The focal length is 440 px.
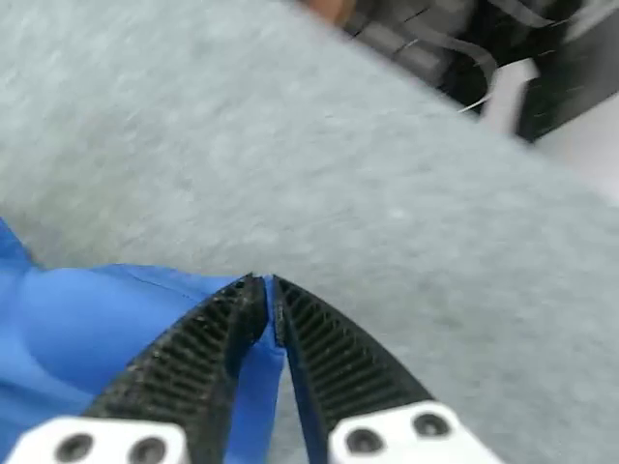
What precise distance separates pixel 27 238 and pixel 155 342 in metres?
0.25

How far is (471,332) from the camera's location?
0.30 m

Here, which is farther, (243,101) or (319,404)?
(243,101)

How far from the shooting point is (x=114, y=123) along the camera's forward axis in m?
0.33

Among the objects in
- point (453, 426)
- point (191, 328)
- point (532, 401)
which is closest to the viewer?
point (453, 426)

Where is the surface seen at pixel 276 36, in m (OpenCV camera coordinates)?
(-0.023, -0.159, 0.366)

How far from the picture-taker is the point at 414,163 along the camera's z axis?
0.34m

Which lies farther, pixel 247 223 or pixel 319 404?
pixel 247 223

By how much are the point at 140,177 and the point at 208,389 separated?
0.26 metres

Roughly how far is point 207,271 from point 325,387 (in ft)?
0.73

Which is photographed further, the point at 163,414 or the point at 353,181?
the point at 353,181

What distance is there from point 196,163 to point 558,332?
284 millimetres

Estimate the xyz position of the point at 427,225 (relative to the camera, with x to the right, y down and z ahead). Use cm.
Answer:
(9.2, -0.1, 32.5)

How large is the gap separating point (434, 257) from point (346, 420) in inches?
9.98

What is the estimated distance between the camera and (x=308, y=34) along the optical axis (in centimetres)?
36.9

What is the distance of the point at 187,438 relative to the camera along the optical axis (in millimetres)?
78

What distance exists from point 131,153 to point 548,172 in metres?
0.32

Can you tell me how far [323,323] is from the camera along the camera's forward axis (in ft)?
0.37

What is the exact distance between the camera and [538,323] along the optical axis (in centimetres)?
30.8

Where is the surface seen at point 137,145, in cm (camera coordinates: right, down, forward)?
(-12.4, -6.1, 32.8)

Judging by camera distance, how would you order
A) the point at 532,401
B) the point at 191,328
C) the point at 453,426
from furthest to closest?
the point at 532,401 > the point at 191,328 > the point at 453,426

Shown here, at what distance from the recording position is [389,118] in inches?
13.78

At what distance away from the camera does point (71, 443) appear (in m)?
0.07
